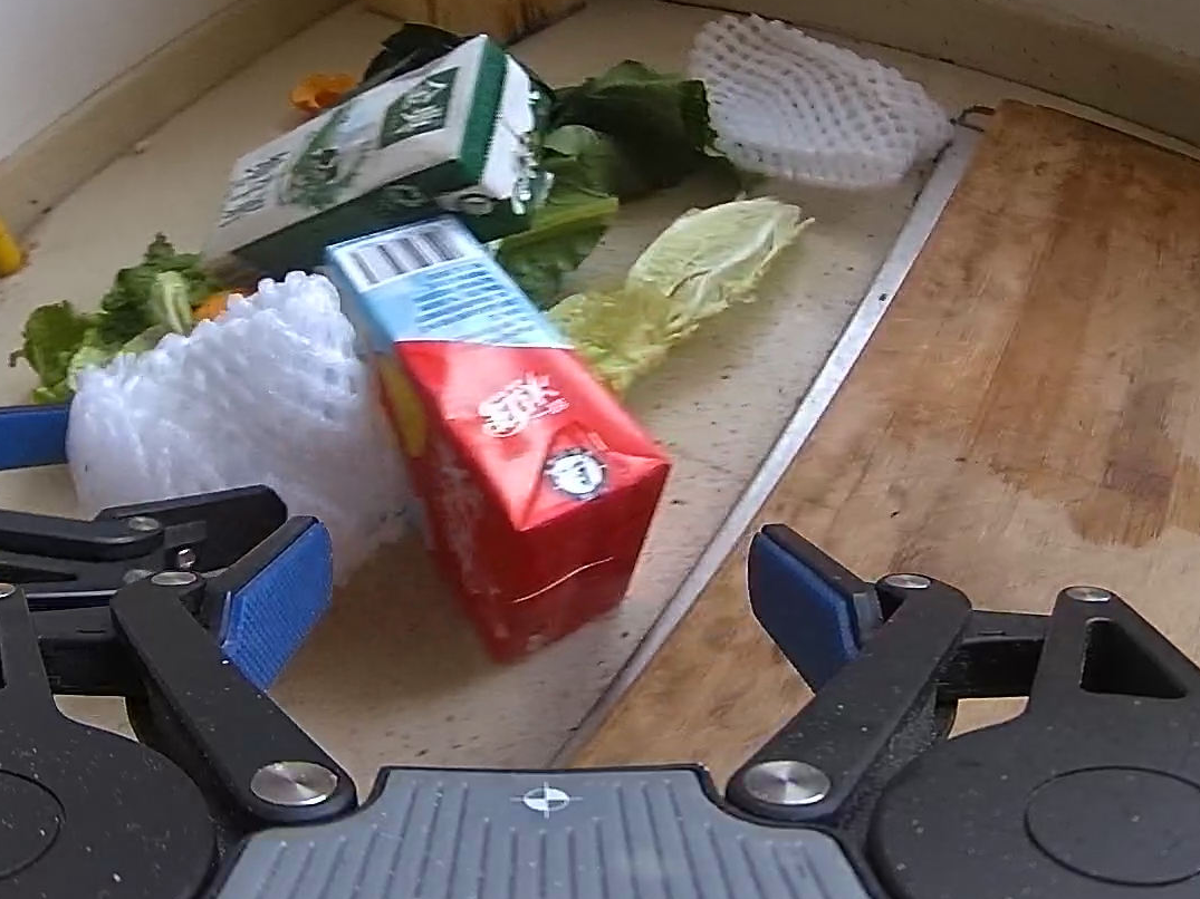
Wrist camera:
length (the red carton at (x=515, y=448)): 12 cm
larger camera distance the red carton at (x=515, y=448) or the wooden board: the wooden board
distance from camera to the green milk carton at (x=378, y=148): 25 cm
